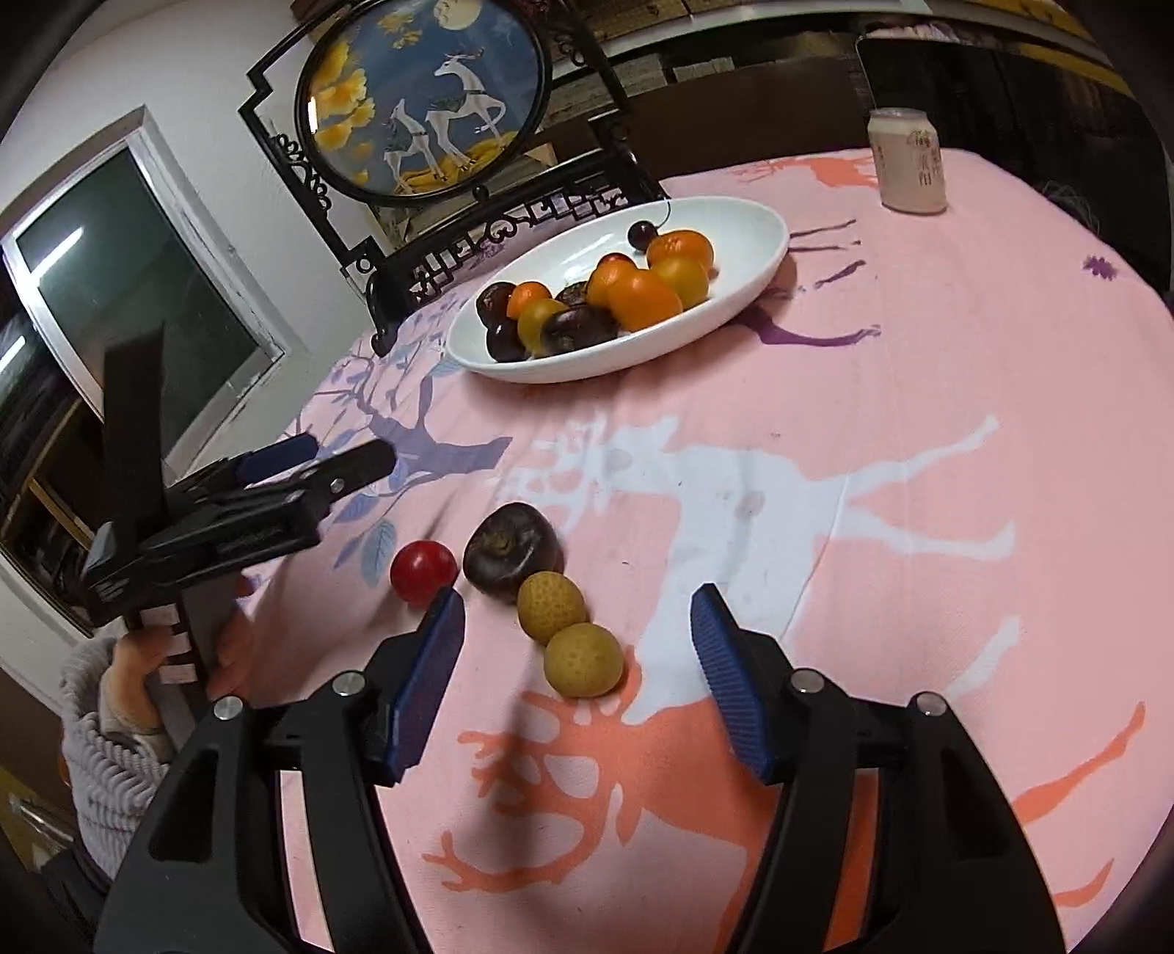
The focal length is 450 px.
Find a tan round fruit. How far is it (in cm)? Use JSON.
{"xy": [552, 604], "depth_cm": 14.6}
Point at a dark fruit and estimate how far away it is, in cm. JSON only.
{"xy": [515, 541], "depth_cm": 17.2}
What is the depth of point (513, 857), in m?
0.10
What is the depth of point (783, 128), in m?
0.74
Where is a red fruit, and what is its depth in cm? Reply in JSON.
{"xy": [422, 568], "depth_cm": 18.1}
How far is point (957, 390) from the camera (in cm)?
14.2
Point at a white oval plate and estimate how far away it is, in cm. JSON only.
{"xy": [748, 233], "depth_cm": 27.8}
